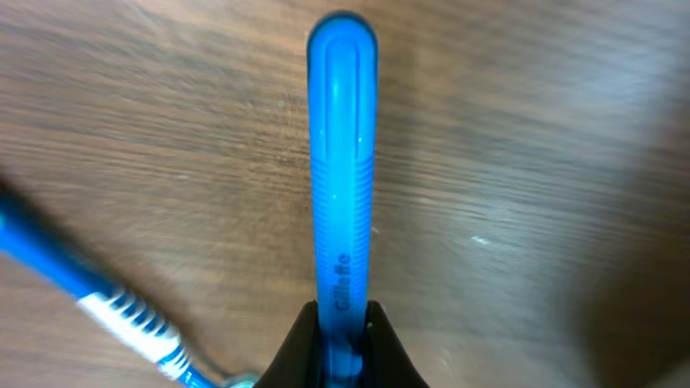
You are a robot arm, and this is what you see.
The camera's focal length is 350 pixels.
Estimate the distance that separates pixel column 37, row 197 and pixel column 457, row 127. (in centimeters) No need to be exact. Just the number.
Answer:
12
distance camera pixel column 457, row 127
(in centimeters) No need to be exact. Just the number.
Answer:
9
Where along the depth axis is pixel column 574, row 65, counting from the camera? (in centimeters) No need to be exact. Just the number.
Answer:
8
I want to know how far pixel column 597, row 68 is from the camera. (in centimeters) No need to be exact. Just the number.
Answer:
8
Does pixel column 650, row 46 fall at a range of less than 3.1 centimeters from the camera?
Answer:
No.
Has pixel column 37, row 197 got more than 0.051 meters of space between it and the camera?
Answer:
Yes.
